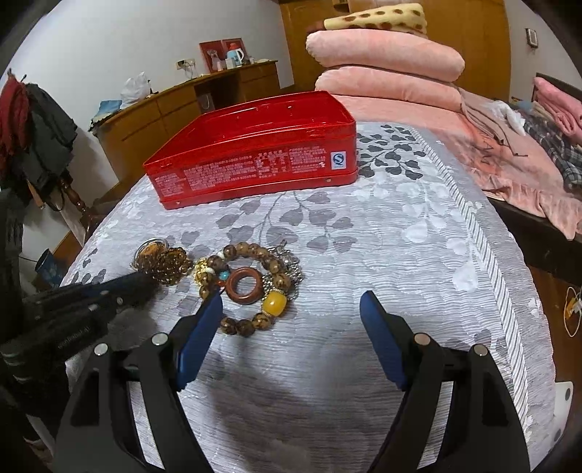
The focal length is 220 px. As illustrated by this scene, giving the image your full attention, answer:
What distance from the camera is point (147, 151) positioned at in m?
1.26

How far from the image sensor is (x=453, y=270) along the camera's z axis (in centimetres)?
13.8

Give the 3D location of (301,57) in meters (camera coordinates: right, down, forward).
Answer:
(0.162, -3.072, 2.874)

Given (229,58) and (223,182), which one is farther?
(229,58)

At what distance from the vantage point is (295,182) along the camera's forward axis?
230mm

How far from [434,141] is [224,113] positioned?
0.38 meters

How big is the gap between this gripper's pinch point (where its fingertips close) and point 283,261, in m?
0.04

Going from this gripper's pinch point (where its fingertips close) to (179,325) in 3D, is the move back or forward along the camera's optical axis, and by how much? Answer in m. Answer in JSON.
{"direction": "back", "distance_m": 0.047}

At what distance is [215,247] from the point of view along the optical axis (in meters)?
0.20

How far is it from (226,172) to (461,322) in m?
0.25

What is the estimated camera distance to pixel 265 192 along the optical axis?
0.24 metres

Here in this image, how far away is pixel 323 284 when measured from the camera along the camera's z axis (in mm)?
153

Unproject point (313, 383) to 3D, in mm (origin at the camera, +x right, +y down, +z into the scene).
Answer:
(12, 81, 106)

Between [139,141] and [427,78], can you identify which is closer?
[427,78]

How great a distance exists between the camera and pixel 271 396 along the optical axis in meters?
0.10

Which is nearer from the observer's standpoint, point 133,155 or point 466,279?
point 466,279

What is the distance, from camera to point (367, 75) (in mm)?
663

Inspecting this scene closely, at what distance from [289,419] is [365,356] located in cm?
5.7

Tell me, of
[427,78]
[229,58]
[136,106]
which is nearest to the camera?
[427,78]

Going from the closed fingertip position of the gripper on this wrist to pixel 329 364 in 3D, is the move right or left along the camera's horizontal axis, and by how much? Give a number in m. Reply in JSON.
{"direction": "right", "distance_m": 0.020}

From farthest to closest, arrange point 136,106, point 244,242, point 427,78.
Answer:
point 136,106, point 427,78, point 244,242

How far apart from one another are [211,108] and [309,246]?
80.74 inches

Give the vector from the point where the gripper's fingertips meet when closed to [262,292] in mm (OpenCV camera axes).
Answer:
(-22, 1, 23)

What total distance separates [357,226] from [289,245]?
0.197 feet

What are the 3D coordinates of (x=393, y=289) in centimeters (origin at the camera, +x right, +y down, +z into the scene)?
(6.9, 3.5, 13.9)

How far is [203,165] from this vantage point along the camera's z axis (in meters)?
0.21

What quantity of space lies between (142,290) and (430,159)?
0.36 m
